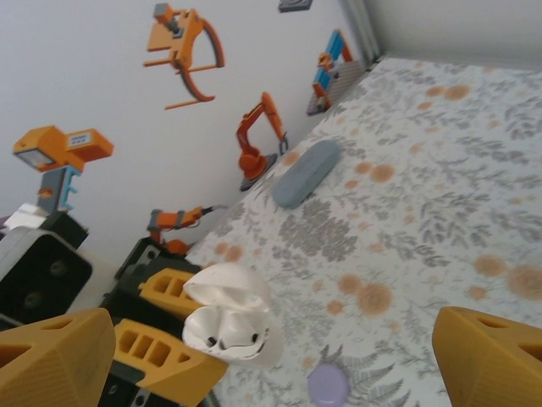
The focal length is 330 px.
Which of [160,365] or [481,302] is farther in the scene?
[481,302]

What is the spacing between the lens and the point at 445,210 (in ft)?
1.53

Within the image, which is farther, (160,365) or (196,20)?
(196,20)

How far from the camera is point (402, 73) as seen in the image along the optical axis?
700 millimetres

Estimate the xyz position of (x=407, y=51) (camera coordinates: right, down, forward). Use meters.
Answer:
(0.318, -0.355, 0.776)

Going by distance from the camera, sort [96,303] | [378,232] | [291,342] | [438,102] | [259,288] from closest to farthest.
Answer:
[259,288], [96,303], [291,342], [378,232], [438,102]

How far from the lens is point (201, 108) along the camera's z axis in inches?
26.65

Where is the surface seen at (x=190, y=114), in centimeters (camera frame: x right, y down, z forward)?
(-16.4, -17.8, 67.0)

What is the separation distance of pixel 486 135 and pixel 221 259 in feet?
1.62

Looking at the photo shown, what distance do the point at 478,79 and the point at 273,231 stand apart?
452 millimetres

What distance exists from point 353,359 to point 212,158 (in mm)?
492

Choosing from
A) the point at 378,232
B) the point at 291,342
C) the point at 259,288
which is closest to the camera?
the point at 259,288

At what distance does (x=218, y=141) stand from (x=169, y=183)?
5.41 inches

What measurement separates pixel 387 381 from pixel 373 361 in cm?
2.7

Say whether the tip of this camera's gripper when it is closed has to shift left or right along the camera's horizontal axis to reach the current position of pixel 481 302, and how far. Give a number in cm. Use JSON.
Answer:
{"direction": "right", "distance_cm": 23.9}

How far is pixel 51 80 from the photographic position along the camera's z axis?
20.82 inches

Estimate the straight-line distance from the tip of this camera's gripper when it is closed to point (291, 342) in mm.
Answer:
408

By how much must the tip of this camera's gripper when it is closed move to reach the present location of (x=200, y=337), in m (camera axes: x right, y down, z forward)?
(-0.034, 0.028, 0.061)

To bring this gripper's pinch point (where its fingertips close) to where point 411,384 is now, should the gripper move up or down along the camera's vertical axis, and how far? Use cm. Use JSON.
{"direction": "down", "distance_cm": 16.7}

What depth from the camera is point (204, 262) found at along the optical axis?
0.67m

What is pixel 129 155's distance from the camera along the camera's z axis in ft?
2.10

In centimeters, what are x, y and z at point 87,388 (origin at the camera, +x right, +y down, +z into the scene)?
(-4.6, 4.6, 8.3)

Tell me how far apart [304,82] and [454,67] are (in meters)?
0.31

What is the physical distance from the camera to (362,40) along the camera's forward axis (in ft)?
2.63

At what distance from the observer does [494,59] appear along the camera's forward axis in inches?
23.41

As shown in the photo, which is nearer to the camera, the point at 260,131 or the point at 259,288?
the point at 259,288

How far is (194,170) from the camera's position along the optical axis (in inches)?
28.43
